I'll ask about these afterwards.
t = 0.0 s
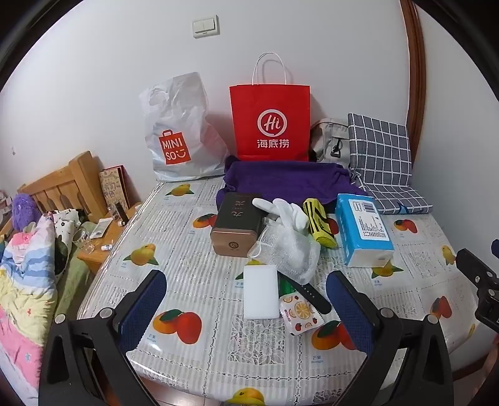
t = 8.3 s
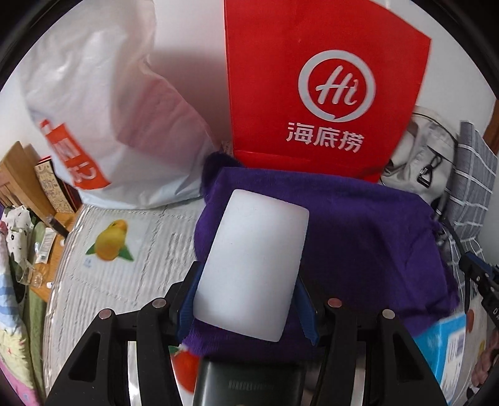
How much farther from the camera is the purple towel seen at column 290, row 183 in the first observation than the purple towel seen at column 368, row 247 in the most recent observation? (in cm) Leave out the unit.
31.4
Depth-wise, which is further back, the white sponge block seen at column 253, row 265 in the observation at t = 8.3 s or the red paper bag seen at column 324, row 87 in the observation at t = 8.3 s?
red paper bag
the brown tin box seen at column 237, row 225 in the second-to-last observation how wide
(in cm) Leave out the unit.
8.5
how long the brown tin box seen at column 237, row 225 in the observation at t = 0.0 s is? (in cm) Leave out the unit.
13.4
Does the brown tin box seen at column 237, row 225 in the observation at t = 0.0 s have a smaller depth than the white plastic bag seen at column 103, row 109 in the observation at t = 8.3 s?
No
